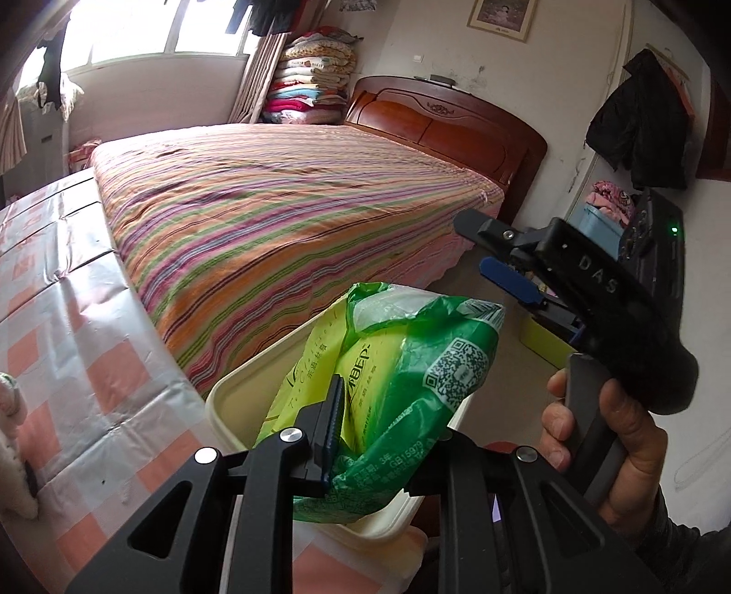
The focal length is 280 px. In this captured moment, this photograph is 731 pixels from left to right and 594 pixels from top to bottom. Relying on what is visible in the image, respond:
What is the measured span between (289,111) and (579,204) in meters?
2.359

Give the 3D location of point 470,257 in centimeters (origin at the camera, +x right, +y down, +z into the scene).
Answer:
(67.6, -33.7, 169.8)

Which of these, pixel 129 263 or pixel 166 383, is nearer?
pixel 166 383

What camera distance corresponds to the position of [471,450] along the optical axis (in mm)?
70

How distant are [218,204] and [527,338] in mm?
1276

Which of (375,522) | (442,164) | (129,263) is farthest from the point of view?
(442,164)

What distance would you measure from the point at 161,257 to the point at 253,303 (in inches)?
5.54

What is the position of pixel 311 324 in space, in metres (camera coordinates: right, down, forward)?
(-0.050, 0.013, 0.261)

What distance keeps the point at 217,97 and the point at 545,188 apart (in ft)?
9.732

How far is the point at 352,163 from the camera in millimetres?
865

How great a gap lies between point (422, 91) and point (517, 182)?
1062 millimetres

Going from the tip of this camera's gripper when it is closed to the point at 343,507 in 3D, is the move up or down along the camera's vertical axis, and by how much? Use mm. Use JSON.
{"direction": "down", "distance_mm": 30}

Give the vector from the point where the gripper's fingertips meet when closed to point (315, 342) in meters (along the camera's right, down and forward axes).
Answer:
(-0.025, -0.018, 0.010)

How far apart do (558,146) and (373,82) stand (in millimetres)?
1636

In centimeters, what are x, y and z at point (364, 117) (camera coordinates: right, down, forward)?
(-0.4, -165.1, 199.0)

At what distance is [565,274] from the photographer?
97 mm

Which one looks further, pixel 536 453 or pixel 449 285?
pixel 449 285

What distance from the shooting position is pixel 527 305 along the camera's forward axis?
0.195 meters

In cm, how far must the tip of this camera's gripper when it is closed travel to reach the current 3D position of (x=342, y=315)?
3.4

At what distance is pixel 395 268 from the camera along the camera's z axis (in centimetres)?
67.6

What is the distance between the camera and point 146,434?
140 mm

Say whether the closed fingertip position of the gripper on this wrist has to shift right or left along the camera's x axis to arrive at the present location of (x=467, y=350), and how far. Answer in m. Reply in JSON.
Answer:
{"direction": "right", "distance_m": 0.029}

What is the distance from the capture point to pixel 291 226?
15.73 inches

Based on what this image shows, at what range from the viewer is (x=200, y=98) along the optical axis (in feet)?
5.581

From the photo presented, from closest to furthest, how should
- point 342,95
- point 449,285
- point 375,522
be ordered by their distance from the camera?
point 375,522
point 449,285
point 342,95

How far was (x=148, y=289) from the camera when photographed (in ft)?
0.849

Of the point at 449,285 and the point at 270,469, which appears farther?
the point at 449,285
